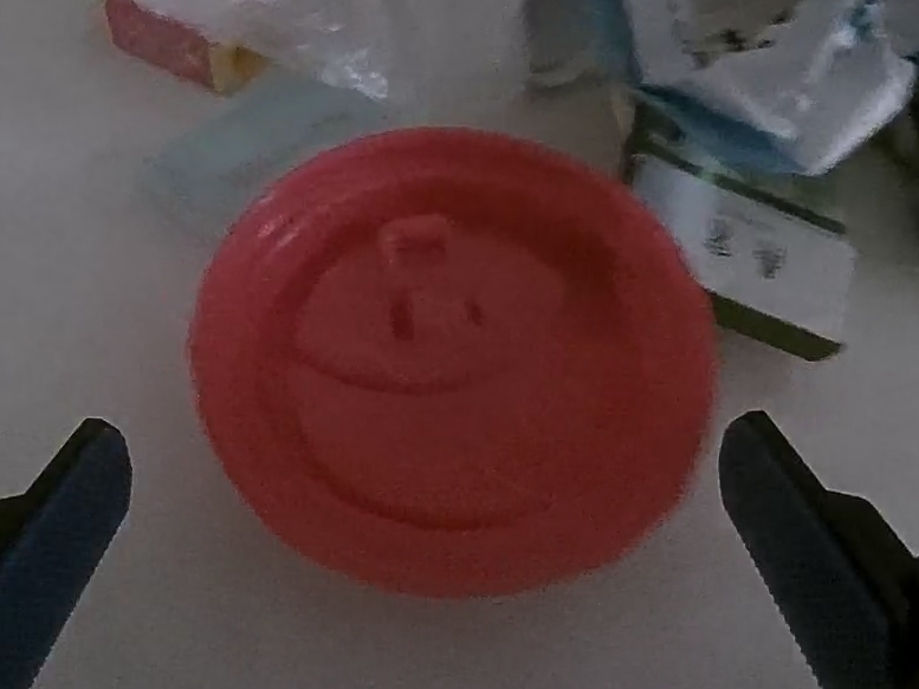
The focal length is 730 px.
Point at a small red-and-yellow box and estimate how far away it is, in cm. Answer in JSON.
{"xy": [167, 38], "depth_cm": 20.7}
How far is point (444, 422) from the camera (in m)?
0.151
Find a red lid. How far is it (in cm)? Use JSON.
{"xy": [457, 357], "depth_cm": 15.8}
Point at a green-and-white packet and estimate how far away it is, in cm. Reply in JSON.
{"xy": [764, 245], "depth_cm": 17.0}
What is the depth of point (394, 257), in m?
0.170
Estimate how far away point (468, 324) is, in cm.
16.3
